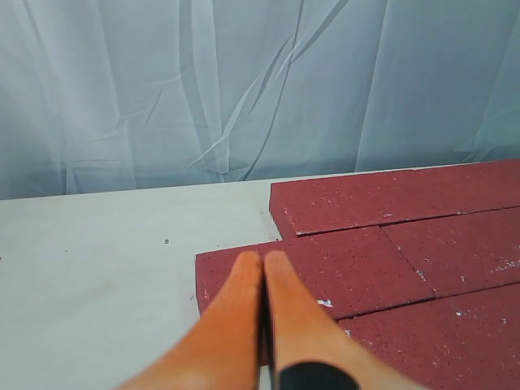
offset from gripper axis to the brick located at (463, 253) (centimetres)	right by 24 / down by 18
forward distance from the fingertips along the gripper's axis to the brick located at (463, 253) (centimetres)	31
